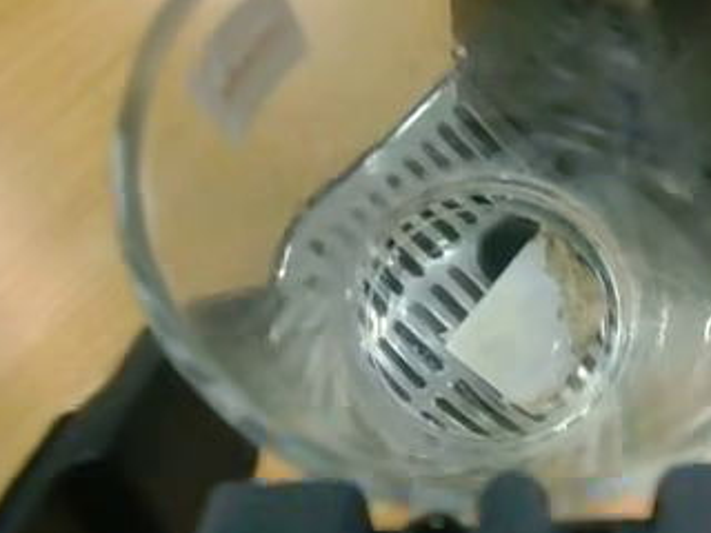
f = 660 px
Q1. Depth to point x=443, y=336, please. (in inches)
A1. ~5.6 inches

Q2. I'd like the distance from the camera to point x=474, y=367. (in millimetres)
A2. ~139 millimetres

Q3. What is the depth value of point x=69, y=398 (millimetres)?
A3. ~179 millimetres

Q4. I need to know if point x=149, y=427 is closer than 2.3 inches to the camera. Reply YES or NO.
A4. NO

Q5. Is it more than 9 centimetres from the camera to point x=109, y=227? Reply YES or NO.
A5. YES

